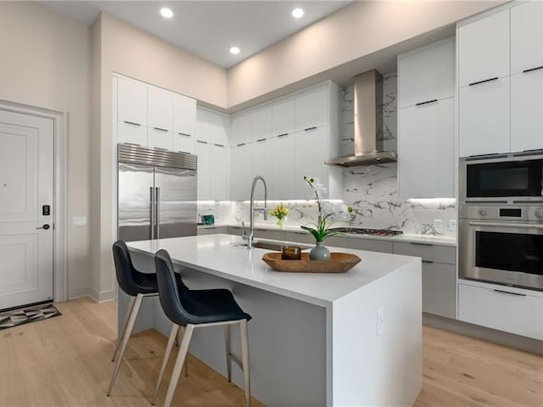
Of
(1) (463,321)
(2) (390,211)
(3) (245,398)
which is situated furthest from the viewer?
(2) (390,211)

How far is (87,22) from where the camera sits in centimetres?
384

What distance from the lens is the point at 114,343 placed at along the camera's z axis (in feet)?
8.37

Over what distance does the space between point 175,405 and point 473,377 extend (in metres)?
2.01

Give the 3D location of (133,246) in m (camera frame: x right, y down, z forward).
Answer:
(-1.11, 0.35, 2.37)

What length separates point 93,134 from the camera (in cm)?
380

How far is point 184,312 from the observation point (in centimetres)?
141

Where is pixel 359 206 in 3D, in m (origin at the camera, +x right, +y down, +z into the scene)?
(1.23, 0.05, 4.09)

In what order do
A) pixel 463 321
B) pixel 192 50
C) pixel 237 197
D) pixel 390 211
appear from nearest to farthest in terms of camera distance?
pixel 463 321 < pixel 390 211 < pixel 192 50 < pixel 237 197

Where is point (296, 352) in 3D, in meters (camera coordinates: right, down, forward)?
(0.13, 0.81, 1.59)

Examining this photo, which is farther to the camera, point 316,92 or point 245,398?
point 316,92

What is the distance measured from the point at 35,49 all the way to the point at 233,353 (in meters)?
4.06

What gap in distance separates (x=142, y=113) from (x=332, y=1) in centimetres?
278

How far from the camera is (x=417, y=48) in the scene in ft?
10.3

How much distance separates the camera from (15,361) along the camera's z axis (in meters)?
2.26

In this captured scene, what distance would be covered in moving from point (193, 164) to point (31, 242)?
7.42 ft

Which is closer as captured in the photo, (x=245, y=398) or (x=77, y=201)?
(x=245, y=398)

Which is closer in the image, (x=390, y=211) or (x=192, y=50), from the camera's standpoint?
(x=390, y=211)

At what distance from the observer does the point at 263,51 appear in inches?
176

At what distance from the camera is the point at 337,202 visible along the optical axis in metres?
4.30

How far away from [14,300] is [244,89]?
4111mm

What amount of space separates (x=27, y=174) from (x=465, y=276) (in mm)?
4833

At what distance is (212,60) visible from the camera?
4.79m
